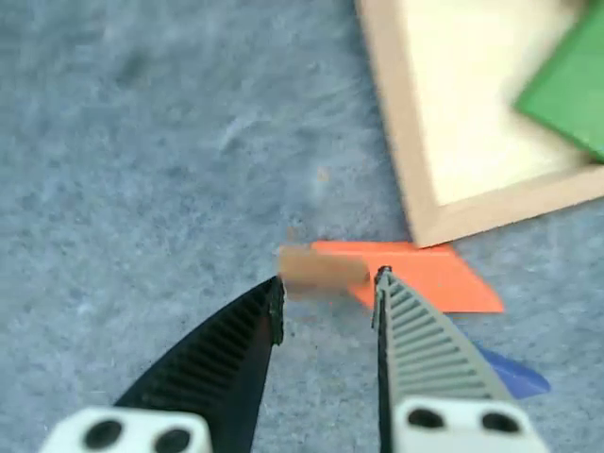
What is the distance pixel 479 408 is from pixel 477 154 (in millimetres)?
87

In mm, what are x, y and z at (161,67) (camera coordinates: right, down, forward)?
(-43, -49, 131)

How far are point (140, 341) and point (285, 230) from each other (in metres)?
0.078

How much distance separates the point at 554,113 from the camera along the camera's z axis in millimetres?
124

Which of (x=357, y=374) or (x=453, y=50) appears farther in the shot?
(x=357, y=374)

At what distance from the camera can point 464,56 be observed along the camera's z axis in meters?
0.125

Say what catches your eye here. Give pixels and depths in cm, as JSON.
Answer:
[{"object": "wooden tray", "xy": [396, 142], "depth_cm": 13.1}, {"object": "orange parallelogram", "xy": [444, 277], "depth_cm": 15.1}]

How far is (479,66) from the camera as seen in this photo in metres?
0.127

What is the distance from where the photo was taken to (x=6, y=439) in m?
0.201

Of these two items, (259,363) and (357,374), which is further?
(357,374)

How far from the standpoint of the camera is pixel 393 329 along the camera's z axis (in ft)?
0.331

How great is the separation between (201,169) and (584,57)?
0.118 meters

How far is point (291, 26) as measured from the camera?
125 mm

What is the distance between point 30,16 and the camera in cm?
12.5

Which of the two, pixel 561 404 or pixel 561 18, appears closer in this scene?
pixel 561 18

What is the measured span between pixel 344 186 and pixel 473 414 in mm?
87

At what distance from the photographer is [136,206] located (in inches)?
5.91

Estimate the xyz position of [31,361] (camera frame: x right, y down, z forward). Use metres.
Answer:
(-0.114, 0.057, 0.180)
